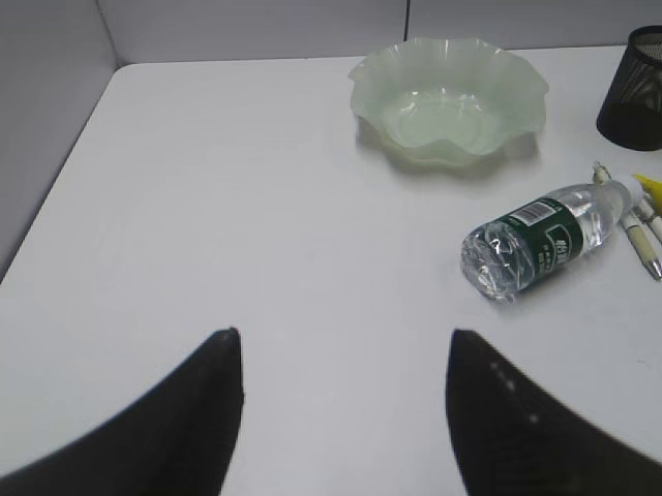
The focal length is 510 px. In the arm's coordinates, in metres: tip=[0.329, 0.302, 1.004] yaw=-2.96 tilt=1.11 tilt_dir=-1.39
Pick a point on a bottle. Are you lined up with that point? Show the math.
Bottle: at (538, 239)
Spot straight below the gripper: below the picture
Error right in the picture ≈ 0.157 m
Error up in the picture ≈ 0.207 m
Picture right, in the arm's axes = (cos(yaw), sin(yaw)) = (cos(-2.96), sin(-2.96)) = (-0.984, -0.181)
Picture up, in the arm's axes = (-sin(yaw), cos(yaw)) = (0.181, -0.984)
Move = error right × picture right + error up × picture up = 0.157 × (-0.984, -0.181) + 0.207 × (0.181, -0.984) = (-0.117, -0.232) m
Goal = tip + move = (0.329, 0.302) + (-0.117, -0.232) = (0.212, 0.070) m
Length of the move = √((-0.117)² + (-0.232)²) = 0.260 m
Lined up (within 0.02 m)? 0.260 ≥ 0.02, so no
